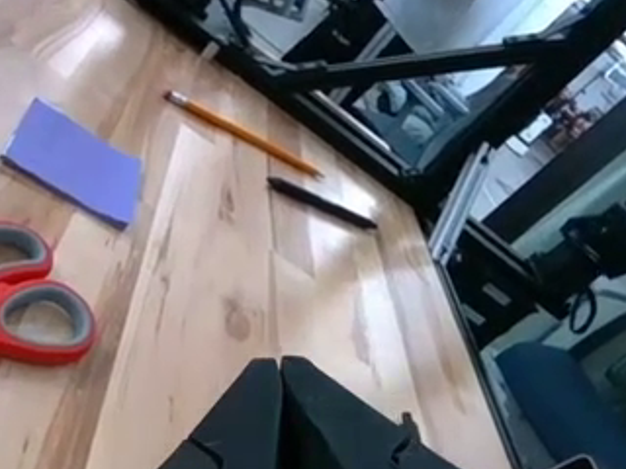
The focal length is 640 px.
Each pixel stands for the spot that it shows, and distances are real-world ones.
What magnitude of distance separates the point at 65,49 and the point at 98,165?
0.137 metres

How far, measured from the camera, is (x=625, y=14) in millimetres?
690

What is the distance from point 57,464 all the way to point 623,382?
6.959 ft

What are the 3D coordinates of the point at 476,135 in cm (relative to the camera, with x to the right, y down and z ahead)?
(17.9, -10.9, 75.2)

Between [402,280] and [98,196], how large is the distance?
325 mm

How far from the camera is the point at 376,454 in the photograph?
70 millimetres

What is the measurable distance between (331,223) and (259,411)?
0.493m

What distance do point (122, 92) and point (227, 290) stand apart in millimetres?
191

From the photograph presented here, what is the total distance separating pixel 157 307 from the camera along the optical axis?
312mm

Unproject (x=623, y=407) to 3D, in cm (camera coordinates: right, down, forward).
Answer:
(92.7, 52.8, 200.7)

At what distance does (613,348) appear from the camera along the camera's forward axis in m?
2.065

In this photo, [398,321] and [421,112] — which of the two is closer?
[398,321]

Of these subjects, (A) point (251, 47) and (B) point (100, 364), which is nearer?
(B) point (100, 364)

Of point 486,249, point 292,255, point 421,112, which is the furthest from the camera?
point 421,112

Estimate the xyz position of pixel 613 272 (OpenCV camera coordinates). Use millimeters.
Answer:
(377, 51, 857)

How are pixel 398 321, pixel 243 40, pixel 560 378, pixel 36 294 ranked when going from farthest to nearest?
pixel 560 378 > pixel 243 40 > pixel 398 321 > pixel 36 294

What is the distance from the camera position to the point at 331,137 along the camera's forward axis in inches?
29.17

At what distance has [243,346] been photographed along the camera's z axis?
0.340 meters

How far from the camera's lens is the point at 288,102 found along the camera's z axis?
0.714 meters

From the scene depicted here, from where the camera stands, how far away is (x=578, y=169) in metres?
3.094

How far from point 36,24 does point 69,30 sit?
35 millimetres

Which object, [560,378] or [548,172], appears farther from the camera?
[548,172]

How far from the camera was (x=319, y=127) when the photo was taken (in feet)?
2.404
